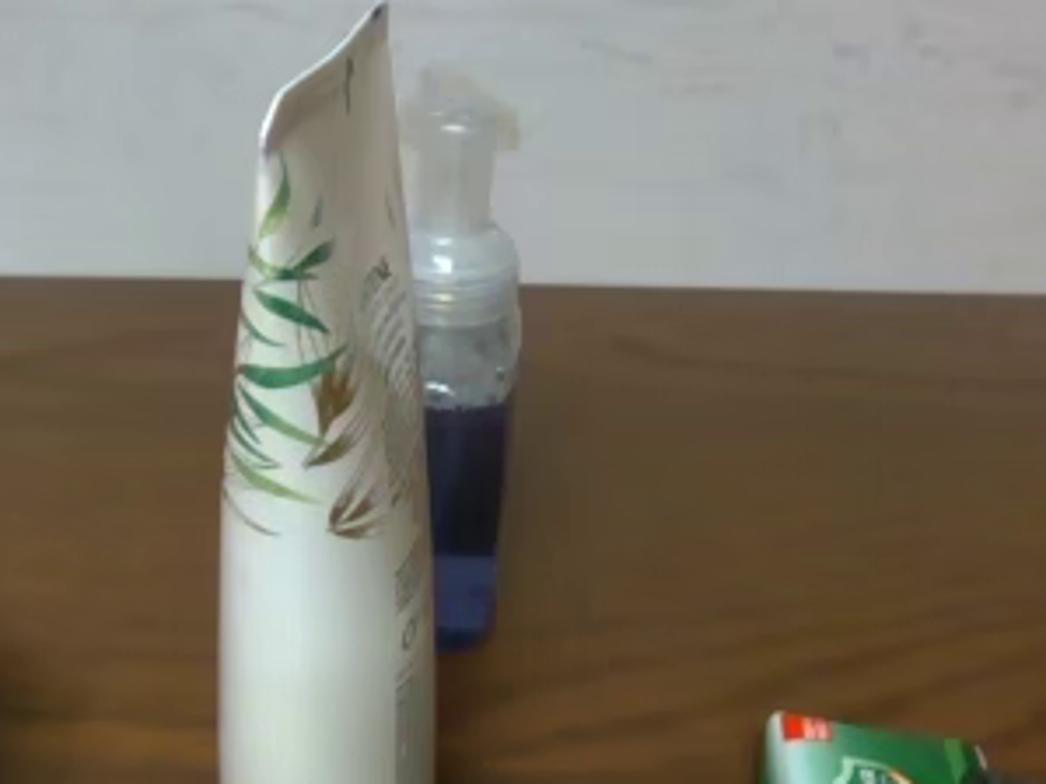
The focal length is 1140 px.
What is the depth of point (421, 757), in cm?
24.0
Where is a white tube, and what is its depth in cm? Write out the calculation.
Location: (327, 516)
Endpoints: (222, 500), (425, 500)
Size in the image = 425 − 222 = 203 px
True size ≈ 3.8 cm
Depth = focal length × true size ÷ size in the image = 1140 × 3.8 ÷ 203 = 21.3 cm
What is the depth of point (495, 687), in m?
0.354
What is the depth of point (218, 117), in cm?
56.4
